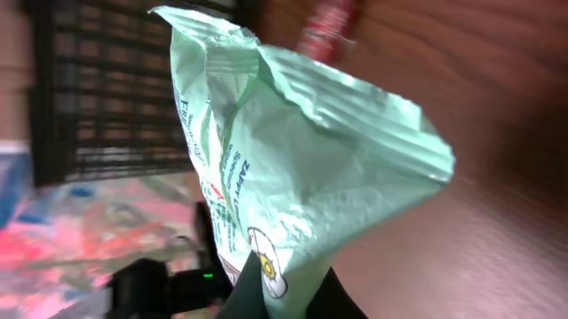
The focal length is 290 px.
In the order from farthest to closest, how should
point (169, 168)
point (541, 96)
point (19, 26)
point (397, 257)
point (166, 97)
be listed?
point (169, 168), point (166, 97), point (19, 26), point (397, 257), point (541, 96)

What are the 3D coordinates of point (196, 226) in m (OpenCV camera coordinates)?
(-0.177, 0.142, 0.600)

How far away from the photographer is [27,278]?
0.937 m

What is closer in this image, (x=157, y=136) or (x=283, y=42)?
(x=283, y=42)

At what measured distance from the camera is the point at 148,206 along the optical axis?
3.284ft

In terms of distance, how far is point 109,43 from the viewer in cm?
37.1

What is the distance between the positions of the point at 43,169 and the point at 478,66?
1.630ft

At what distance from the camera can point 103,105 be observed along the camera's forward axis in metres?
0.393

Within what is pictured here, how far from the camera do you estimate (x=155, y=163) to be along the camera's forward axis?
0.464 meters

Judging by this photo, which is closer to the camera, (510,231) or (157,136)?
(510,231)

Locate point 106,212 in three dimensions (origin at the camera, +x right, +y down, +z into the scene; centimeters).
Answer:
(-58.1, 17.9, 94.7)

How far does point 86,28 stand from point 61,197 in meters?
0.726

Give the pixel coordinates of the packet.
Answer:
[293,151]

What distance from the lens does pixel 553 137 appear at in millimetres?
135

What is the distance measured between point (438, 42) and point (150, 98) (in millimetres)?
374

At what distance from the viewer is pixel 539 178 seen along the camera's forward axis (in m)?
0.139

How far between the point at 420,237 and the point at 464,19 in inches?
5.49

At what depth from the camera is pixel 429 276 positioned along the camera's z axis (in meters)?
0.183
